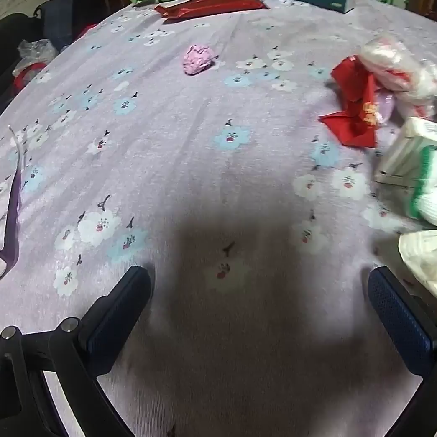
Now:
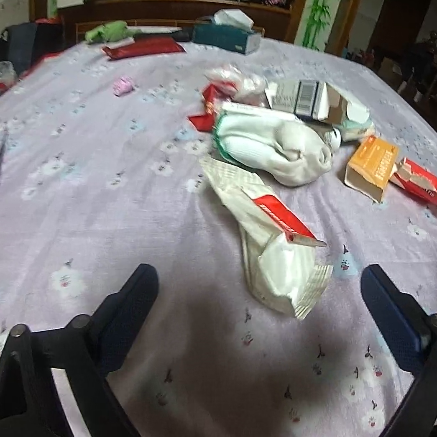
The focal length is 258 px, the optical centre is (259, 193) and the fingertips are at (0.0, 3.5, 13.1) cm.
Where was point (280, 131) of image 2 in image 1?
out of view
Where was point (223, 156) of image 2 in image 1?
[410, 212]
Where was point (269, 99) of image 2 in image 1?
out of view
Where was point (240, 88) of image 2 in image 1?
[417, 83]
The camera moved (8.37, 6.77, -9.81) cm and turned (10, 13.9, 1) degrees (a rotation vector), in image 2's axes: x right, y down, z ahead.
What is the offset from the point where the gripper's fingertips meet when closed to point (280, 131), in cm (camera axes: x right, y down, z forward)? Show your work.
In image 1: out of view, so can't triangulate
Depth ≈ 21.0 cm
Right of the camera ≈ 1.7 cm
Down from the camera ≈ -5.2 cm
From the fingertips = (right, down, depth) - fingertips = (1.7, -5.2, 21.0) - (0.0, 3.5, 13.1) = (1.7, -8.7, 7.9) cm
Would closing now pinch that exact spot? no
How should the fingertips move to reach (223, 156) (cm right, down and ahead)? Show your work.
In image 1: (410, 212)
Lens distortion: too large to triangulate
Depth ≈ 23.1 cm
Right of the camera = (x - centre x) * depth / focal length = (223 - 259) * 23.1 / 258 = -3.2 cm
Down from the camera = (y - centre y) * depth / focal length = (156 - 193) * 23.1 / 258 = -3.3 cm
From the fingertips = (right, down, depth) - fingertips = (-3.2, -3.3, 23.1) - (0.0, 3.5, 13.1) = (-3.2, -6.8, 10.0) cm
Would closing now pinch that exact spot? no
